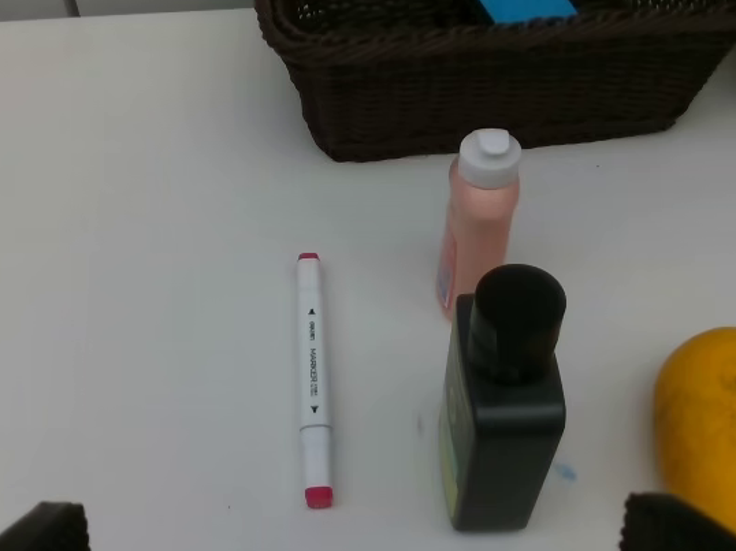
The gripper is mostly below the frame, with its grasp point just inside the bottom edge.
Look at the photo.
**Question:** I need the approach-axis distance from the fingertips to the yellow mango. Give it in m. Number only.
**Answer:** 0.211

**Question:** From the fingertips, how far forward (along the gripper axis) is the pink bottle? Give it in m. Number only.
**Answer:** 0.273

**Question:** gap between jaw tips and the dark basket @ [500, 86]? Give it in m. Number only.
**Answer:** 0.406

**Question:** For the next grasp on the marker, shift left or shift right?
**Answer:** left

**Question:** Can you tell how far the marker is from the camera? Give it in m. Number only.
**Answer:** 0.414

